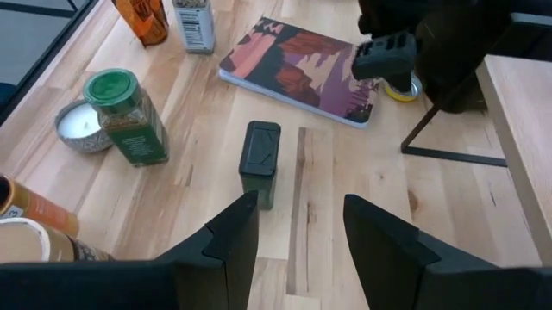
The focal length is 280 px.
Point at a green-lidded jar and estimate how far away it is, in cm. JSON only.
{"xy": [125, 116], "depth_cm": 25.1}
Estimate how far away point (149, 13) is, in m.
0.403
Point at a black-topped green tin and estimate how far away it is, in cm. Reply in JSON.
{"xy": [261, 164], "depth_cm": 23.8}
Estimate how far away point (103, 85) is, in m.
0.241
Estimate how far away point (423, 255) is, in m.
0.061
